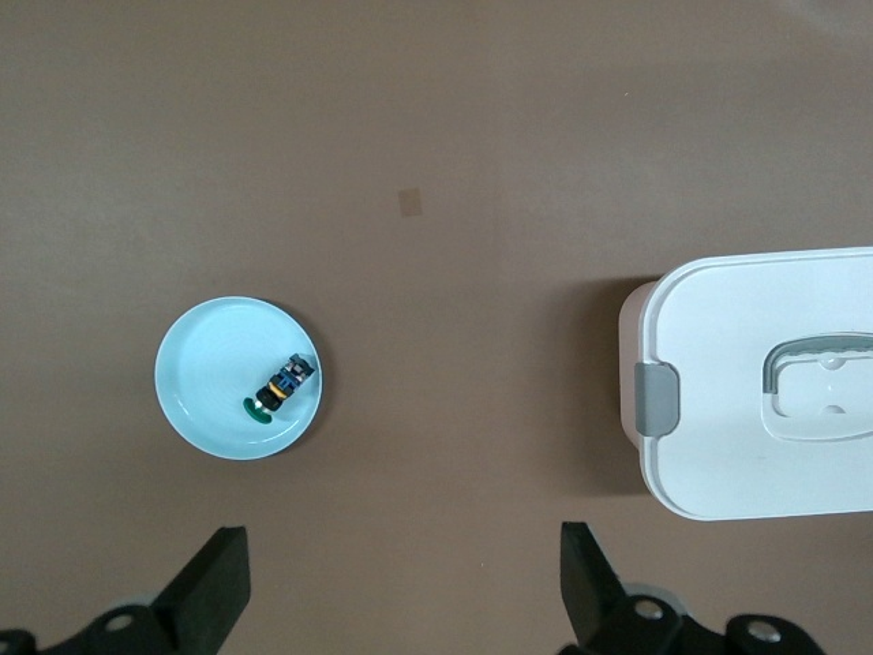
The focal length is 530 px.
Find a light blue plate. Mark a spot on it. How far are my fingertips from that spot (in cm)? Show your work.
Where the fingertips would meet: pixel (408, 533), depth ≈ 16.4 cm
Light blue plate: pixel (220, 354), depth ≈ 59.7 cm
Forward = object depth − fingertip depth = 59.7 − 16.4 = 43.3 cm
Right of the fingertips ≈ -24.0 cm
Down from the fingertips ≈ -3.9 cm
Distance = √(forward² + right² + down²) = √(43.3² + (-24.0)² + (-3.9)²) = 49.7 cm
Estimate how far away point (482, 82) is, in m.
0.573
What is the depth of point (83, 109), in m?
0.568
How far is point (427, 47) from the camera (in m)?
0.568
